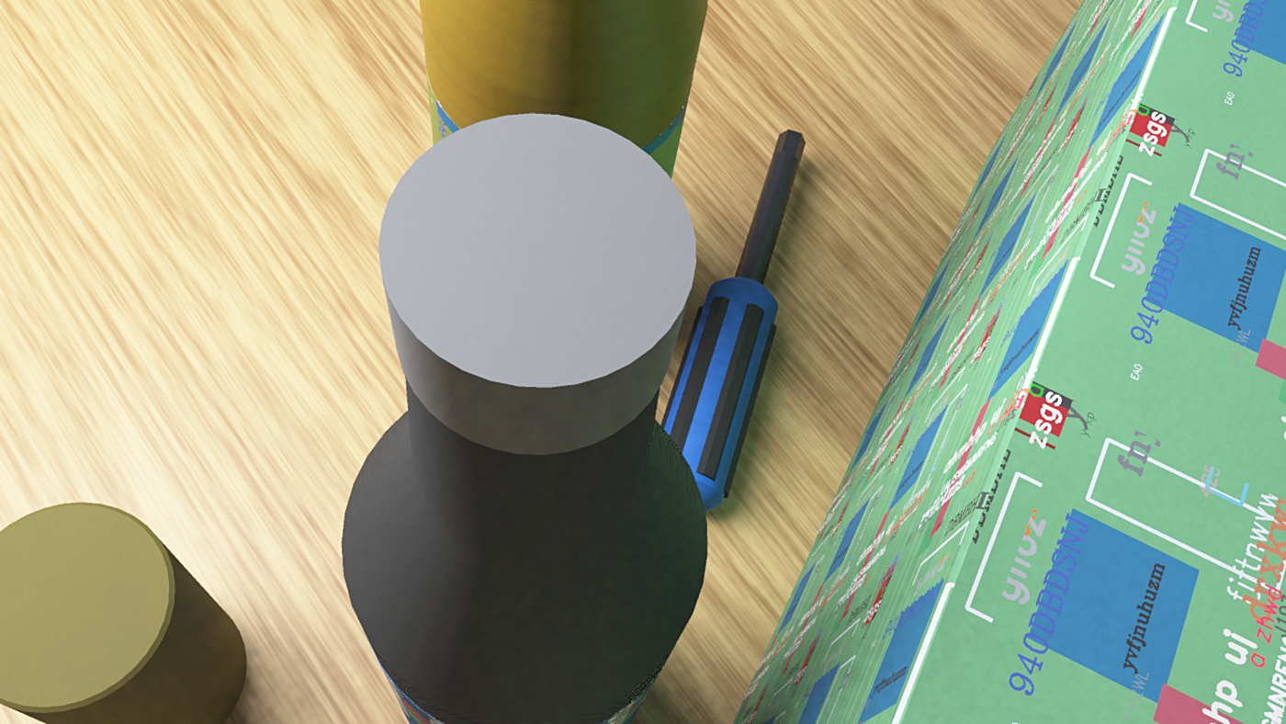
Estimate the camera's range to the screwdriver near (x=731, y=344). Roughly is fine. That's 346 mm.
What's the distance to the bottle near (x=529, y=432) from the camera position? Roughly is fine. Somewhere near 117 mm.
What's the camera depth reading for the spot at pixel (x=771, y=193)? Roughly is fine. It's 378 mm away.
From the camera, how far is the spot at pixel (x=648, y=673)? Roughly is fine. The depth is 190 mm.
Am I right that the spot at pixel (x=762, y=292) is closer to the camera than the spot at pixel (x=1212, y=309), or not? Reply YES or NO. NO
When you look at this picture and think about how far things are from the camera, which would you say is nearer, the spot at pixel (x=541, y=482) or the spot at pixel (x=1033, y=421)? The spot at pixel (x=541, y=482), it seems.
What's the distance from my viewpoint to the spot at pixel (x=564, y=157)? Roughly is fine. Roughly 118 mm.
